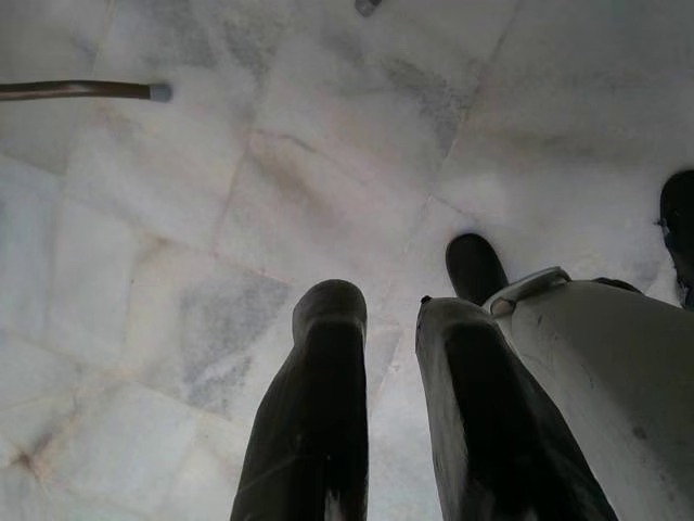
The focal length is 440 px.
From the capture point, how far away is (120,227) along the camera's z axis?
72.3cm

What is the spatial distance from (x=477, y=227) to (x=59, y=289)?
27.66 inches

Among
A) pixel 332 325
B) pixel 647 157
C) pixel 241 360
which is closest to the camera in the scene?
pixel 332 325

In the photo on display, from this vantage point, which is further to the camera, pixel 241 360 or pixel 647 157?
pixel 241 360

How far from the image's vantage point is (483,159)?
626 millimetres

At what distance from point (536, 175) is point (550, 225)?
2.87 inches

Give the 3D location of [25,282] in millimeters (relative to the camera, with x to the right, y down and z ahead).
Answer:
(-567, 40, 768)

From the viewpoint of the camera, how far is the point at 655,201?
597 millimetres

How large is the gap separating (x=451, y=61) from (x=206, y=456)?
0.74 metres

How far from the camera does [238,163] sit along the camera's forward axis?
679 mm

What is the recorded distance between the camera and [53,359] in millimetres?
776

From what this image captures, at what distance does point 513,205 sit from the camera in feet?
2.05

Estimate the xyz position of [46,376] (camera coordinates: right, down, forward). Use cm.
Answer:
(-54.1, 20.6, 78.2)

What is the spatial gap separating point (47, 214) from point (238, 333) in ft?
1.27

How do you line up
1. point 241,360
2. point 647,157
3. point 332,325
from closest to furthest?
1. point 332,325
2. point 647,157
3. point 241,360

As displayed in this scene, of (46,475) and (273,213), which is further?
(46,475)

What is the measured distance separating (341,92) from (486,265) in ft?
1.06

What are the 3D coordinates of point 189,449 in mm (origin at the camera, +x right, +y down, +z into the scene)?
(-276, 325, 754)

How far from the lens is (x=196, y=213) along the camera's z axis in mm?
698

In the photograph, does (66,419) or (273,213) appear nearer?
(273,213)

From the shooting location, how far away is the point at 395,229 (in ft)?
2.15

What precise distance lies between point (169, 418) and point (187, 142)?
1.511 feet

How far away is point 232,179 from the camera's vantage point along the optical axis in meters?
0.68
